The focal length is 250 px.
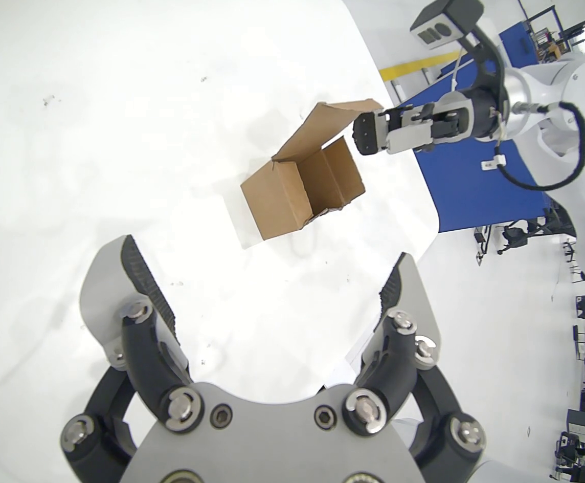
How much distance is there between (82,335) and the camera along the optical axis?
0.201m

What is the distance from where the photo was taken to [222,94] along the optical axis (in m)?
0.322

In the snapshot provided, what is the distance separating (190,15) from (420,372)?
0.454 meters

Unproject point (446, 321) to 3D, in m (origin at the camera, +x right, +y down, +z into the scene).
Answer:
(1.314, 0.676, 2.132)

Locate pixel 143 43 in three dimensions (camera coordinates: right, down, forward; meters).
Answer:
(-0.177, -0.237, 0.269)

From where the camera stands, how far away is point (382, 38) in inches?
82.58

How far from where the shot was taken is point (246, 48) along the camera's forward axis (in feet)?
1.168

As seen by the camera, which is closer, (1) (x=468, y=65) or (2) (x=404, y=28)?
(1) (x=468, y=65)

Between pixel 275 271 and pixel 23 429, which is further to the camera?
pixel 275 271

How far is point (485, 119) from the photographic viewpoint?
0.904ft

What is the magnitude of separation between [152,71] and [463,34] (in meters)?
0.326

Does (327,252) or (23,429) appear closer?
(23,429)

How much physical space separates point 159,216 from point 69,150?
0.338 ft

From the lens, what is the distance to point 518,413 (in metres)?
2.822

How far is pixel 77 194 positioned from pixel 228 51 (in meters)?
0.282

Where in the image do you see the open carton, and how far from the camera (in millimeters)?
(301,195), 300 millimeters

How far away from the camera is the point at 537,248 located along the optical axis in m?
3.988

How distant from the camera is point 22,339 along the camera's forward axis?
0.174m
